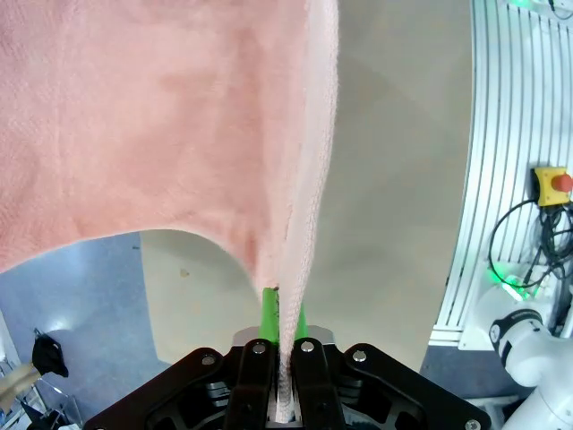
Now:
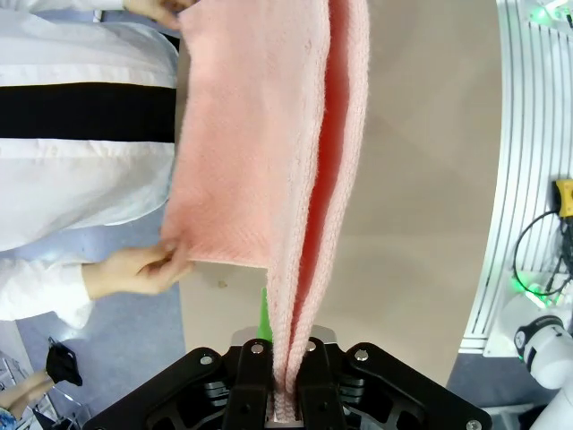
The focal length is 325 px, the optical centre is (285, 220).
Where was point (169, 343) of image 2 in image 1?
[151, 333]
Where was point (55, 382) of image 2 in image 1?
[42, 373]
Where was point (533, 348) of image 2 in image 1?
[508, 343]
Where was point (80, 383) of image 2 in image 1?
[66, 375]
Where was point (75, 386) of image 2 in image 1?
[62, 377]
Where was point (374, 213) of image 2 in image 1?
[334, 199]
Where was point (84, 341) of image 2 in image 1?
[69, 332]
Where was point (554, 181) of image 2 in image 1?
[533, 168]
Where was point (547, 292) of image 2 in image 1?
[525, 284]
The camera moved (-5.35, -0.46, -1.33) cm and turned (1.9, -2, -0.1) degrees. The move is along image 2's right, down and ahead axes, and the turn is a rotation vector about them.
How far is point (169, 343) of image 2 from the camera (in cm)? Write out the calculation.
In image 1: (151, 333)
Lens distortion: too large to triangulate
Depth ≈ 186.2 cm
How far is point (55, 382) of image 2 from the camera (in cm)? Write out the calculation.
In image 1: (42, 373)
Lens distortion: too large to triangulate
Depth ≈ 205.6 cm
